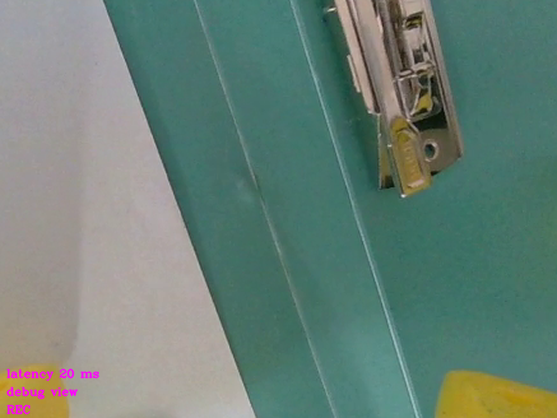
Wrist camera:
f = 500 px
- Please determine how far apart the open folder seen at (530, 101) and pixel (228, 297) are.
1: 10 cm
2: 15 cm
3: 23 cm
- 1
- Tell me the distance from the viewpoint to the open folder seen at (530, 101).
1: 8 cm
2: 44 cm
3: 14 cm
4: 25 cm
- 3
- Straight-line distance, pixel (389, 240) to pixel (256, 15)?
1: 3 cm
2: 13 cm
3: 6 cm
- 3
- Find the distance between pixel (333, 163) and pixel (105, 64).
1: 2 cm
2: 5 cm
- 2
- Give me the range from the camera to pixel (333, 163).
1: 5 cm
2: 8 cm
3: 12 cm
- 3
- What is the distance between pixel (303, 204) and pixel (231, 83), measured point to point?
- 3 cm
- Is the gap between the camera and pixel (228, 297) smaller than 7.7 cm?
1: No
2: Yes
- 1
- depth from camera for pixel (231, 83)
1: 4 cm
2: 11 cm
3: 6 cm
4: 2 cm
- 2
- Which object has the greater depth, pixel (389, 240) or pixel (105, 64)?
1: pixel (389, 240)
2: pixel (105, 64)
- 1
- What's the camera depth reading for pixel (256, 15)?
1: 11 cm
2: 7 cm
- 1
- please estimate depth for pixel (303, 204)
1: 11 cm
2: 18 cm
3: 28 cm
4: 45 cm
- 1
